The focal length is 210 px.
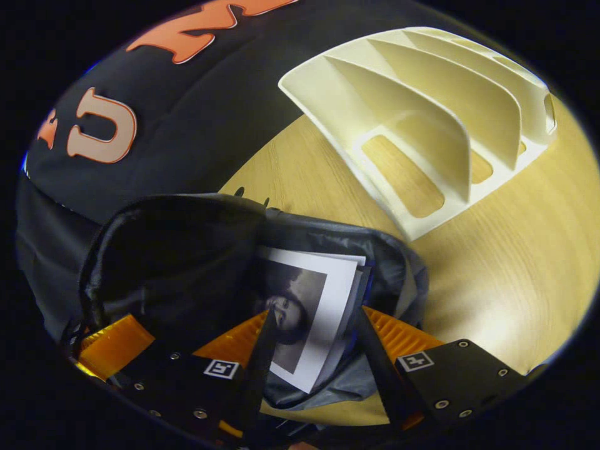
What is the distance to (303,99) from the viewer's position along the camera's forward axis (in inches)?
8.78

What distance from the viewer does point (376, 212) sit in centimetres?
26.0

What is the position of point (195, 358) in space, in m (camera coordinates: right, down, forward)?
(-0.049, 0.069, 0.063)

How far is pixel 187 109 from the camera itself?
14.56 inches

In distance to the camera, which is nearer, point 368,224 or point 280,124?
point 368,224

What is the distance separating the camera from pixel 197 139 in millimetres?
458

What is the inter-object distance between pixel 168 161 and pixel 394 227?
619 millimetres

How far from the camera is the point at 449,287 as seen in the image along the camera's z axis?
175mm

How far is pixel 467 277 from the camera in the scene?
0.160m

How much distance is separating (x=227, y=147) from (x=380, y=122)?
424 millimetres

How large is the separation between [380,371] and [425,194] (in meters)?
0.232

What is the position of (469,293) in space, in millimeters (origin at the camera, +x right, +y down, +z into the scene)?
(190, 86, 153)

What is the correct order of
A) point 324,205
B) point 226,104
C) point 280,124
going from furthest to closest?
point 280,124
point 226,104
point 324,205

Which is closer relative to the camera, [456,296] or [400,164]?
[456,296]

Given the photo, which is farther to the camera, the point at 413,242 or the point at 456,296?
the point at 413,242

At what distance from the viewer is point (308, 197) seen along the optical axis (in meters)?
0.352

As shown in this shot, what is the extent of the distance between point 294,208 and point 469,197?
282mm

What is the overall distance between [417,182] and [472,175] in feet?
0.270

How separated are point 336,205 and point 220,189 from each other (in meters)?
0.489

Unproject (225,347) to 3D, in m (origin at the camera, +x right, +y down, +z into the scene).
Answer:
(-0.040, 0.073, 0.082)

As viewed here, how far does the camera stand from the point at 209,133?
0.459 meters

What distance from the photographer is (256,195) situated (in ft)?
1.537

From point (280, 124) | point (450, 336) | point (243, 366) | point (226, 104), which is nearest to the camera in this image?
point (243, 366)
